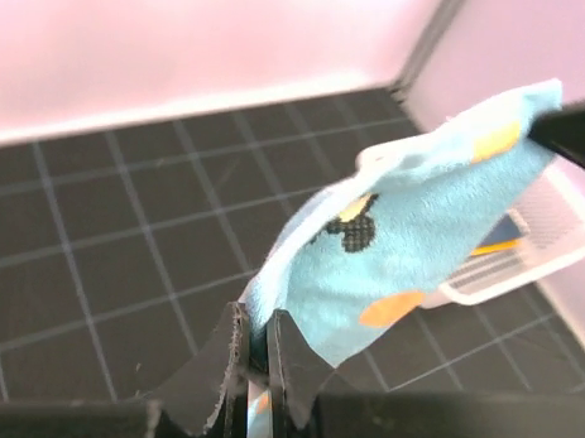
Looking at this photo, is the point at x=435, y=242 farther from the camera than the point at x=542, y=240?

No.

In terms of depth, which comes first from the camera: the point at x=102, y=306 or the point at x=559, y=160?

The point at x=102, y=306.

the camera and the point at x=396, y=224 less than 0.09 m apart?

No.

